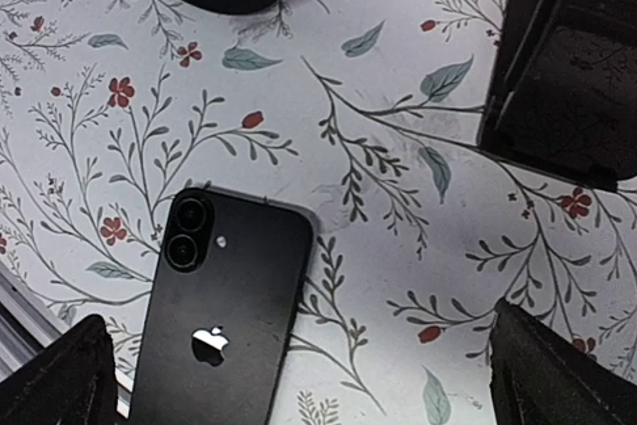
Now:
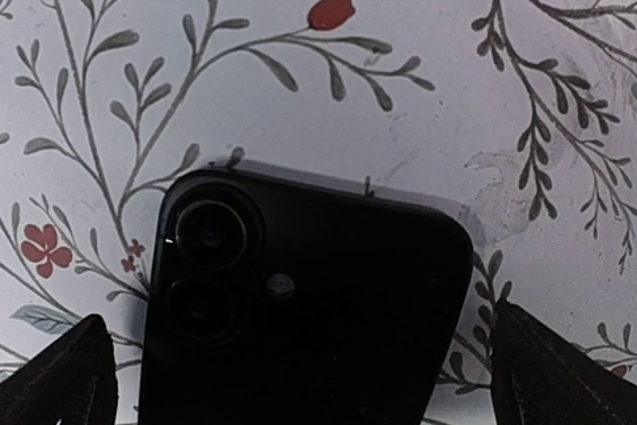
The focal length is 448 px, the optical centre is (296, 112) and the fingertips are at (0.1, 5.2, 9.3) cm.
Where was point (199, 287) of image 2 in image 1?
[183, 241]
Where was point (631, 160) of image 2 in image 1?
[419, 191]
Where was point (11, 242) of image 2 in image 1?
[94, 227]
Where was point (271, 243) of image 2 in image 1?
[217, 221]
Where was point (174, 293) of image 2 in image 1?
[172, 243]
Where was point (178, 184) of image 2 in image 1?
[179, 194]
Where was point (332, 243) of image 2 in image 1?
[245, 222]
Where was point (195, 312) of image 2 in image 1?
[180, 252]
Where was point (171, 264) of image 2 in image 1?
[171, 229]
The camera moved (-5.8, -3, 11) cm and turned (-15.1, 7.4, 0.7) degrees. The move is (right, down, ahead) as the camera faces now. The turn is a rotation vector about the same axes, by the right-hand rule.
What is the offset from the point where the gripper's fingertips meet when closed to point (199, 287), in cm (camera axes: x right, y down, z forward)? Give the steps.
Same point in image 1: (183, 241)
Lens distortion: noticeable, but triangulation still works here
Without the rotation = (183, 241) rotated by (15.1, -7.4, -0.7) degrees = (126, 124)
Shift in y = 124 − 287 = -163 px
Pixels from centre = 124 − 112 = 12 px
Depth = (focal length × move down − pixels from centre × move ahead) ÷ shift = (448 × (-3) − 12 × 11) ÷ (-163) = (-1344 − 132) ÷ (-163) = -1476 ÷ (-163) = 9.1 cm
Right of the camera ≈ -2.1 cm
Down from the camera ≈ 3.8 cm
From the fingertips = (right, down, depth) − fingertips = (-2.1, 3.8, 9.1) − (0.1, 5.2, 9.3) = (-2.2, -1.4, -0.2) cm
Would the fingertips close on that exact spot? maybe
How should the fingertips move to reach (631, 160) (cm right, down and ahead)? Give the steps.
Same point in image 1: (419, 191)
Lens distortion: too large to triangulate
Depth ≈ 9.4 cm
Right of the camera ≈ 8.8 cm
Down from the camera ≈ 1.2 cm
From the fingertips = (right, down, depth) − fingertips = (8.8, 1.2, 9.4) − (0.1, 5.2, 9.3) = (8.7, -4.0, 0.1) cm
Would the fingertips close on that exact spot? no
